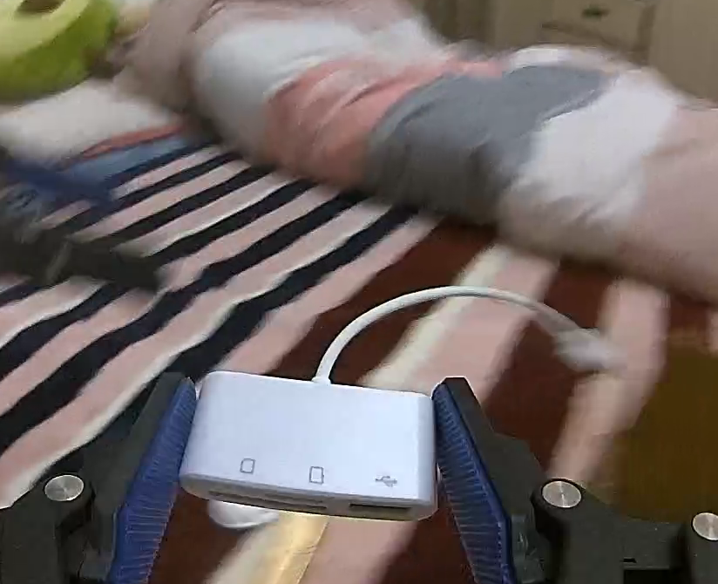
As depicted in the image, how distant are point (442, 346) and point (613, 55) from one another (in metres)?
1.873

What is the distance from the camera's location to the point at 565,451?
355 millimetres

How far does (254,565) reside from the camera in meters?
0.281

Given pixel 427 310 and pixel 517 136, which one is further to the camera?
pixel 517 136

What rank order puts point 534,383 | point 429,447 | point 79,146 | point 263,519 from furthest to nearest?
point 79,146, point 534,383, point 263,519, point 429,447

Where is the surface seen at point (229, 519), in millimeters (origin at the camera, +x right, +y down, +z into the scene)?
(-74, 137, 295)

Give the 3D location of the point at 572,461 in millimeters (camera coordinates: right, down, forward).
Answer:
(153, 121, 348)

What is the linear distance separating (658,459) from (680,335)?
33.3 cm

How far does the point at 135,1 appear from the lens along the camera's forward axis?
113.7cm

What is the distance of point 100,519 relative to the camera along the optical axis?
2.75 inches

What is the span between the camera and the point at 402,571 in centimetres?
28.4

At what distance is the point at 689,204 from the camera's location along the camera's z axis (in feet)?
1.726

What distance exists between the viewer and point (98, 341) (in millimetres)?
414

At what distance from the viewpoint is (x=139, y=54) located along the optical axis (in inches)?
30.22

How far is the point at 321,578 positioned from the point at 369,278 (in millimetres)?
313

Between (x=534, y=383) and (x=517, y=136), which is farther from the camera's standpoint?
(x=517, y=136)

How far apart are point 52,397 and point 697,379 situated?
413 millimetres

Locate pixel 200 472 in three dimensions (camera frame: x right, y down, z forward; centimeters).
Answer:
(-3.2, 3.8, 10.5)

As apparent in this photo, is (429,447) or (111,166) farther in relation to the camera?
(111,166)

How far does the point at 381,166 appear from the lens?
2.118 feet

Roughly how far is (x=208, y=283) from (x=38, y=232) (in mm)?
369

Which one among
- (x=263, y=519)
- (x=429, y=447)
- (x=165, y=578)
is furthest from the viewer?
(x=263, y=519)

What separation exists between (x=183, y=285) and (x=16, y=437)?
8.63 inches
